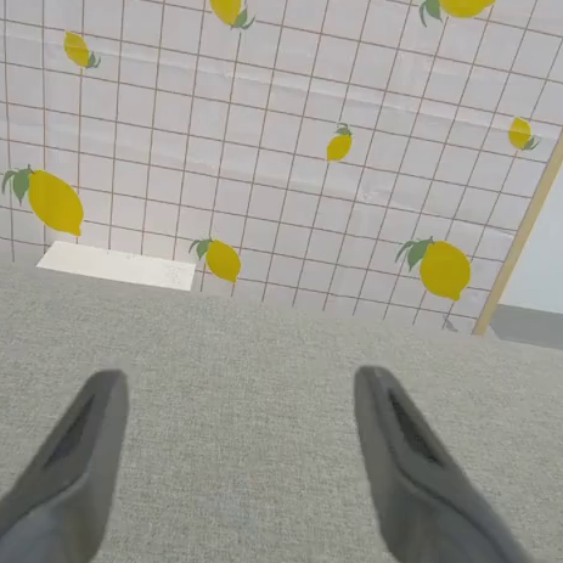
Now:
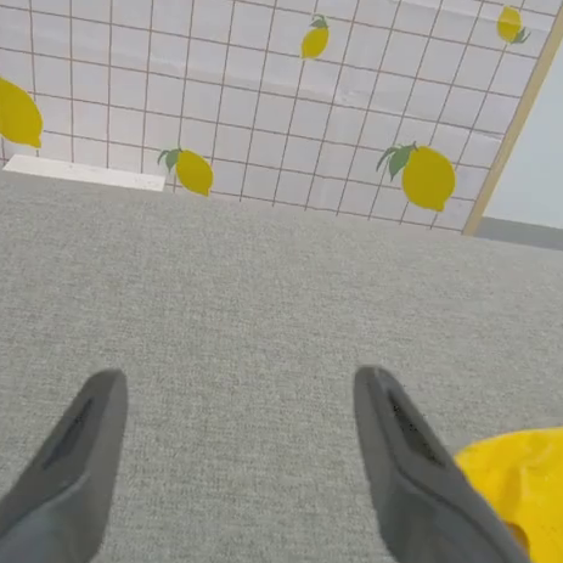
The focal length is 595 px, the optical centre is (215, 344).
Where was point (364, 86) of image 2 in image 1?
[384, 186]
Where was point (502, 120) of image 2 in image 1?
[514, 218]
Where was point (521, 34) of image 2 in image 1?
[530, 142]
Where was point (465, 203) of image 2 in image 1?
[480, 293]
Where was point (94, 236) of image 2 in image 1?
[162, 342]
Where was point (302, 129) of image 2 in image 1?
[325, 223]
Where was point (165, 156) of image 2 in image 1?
[196, 245]
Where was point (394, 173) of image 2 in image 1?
[412, 264]
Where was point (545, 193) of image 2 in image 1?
[556, 282]
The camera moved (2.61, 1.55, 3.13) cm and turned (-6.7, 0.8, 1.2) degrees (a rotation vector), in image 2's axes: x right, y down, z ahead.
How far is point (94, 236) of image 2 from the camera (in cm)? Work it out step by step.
Same point in image 1: (162, 342)
Lens distortion: small
With the camera's turn undone = (162, 342) rotated by (6.7, -0.8, -1.2) degrees = (152, 273)
Parallax in x = 152 - 94 = 58 px
Pixels from centre = 152 - 215 = -63 px
Depth = (focal length × move right - pixels from centre × move ahead) / parallax = (595 × 2.61 - (-63) × 3.13) / 58 = (1552.95 - (-197.19)) / 58 = 1750.14 / 58 = 30.2 cm
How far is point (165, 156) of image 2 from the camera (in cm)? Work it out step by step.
Same point in image 1: (196, 245)
Lens distortion: small
With the camera's turn undone = (196, 245) rotated by (6.7, -0.8, -1.2) degrees = (184, 172)
Parallax in x = 184 - 165 = 19 px
Pixels from centre = 184 - 215 = -31 px
Depth = (focal length × move right - pixels from centre × move ahead) / parallax = (595 × 2.61 - (-31) × 3.13) / 19 = (1552.95 - (-97.03)) / 19 = 1649.98 / 19 = 86.8 cm
